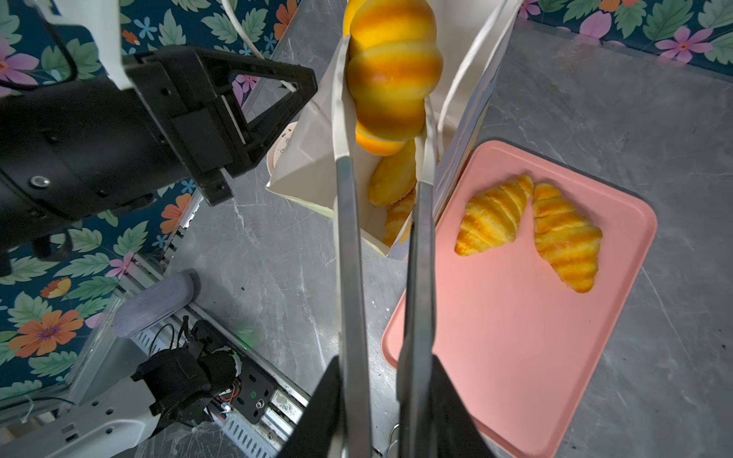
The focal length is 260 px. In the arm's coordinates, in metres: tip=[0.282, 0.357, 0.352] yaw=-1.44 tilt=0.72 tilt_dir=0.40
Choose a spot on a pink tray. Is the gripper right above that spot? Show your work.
Pink tray: pixel (515, 337)
Spot straight below the gripper: (380, 367)
Error right in the picture ≈ 0.124 m
Error up in the picture ≈ -0.047 m, after correcting for the viewing angle (in raw pixels, the point is above the landing spot)
Picture right, in the arm's axes = (cos(yaw), sin(yaw)) = (cos(-1.44), sin(-1.44)) = (0.130, -0.991)
Picture up, in the arm's axes = (-sin(yaw), cos(yaw)) = (0.991, 0.130)
Move = error right × picture right + error up × picture up = 0.124 × (0.130, -0.991) + (-0.047) × (0.991, 0.130) = (-0.030, -0.129) m
Target = tip + move = (0.282, 0.357) + (-0.030, -0.129) = (0.252, 0.228) m
Length of the move = √((-0.030)² + (-0.129)²) = 0.132 m
Lined up (within 0.02 m)? 0.132 ≥ 0.02, so no
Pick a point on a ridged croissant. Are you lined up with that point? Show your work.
Ridged croissant: pixel (392, 71)
Spot straight below the gripper: (380, 367)
Error right in the picture ≈ 0.007 m
Error up in the picture ≈ 0.113 m
Picture right, in the arm's axes = (cos(yaw), sin(yaw)) = (cos(-1.44), sin(-1.44)) = (0.130, -0.991)
Picture up, in the arm's axes = (-sin(yaw), cos(yaw)) = (0.991, 0.130)
Move = error right × picture right + error up × picture up = 0.007 × (0.130, -0.991) + 0.113 × (0.991, 0.130) = (0.113, 0.008) m
Target = tip + move = (0.282, 0.357) + (0.113, 0.008) = (0.395, 0.365) m
Length of the move = √(0.113² + 0.008²) = 0.113 m
Lined up (within 0.02 m)? 0.113 ≥ 0.02, so no
